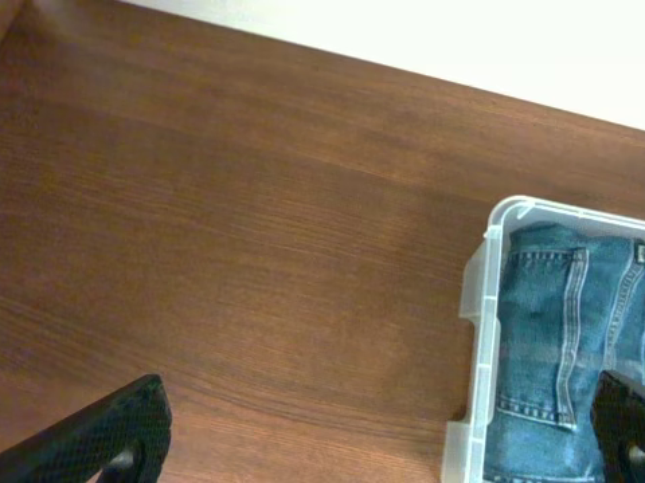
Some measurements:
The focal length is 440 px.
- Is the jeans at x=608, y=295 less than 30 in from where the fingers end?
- Yes.
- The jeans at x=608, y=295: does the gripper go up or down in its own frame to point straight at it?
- Down.
